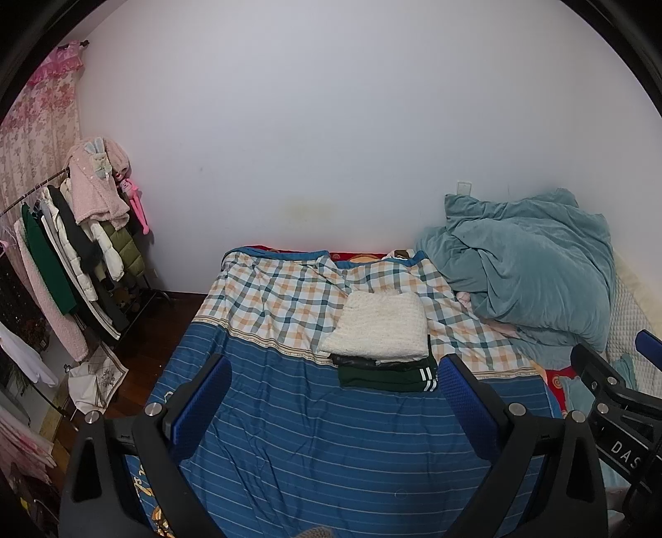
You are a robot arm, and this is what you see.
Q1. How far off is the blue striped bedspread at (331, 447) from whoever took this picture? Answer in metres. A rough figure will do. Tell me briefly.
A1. From the lens, the blue striped bedspread at (331, 447) is about 0.59 metres away.

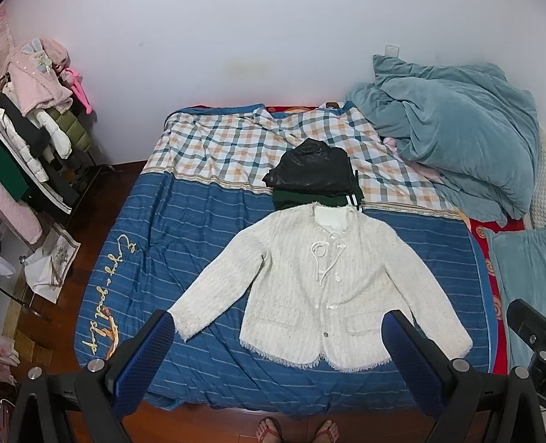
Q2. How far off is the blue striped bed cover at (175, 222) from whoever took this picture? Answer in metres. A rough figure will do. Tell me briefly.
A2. From the lens, the blue striped bed cover at (175, 222) is about 0.88 metres away.

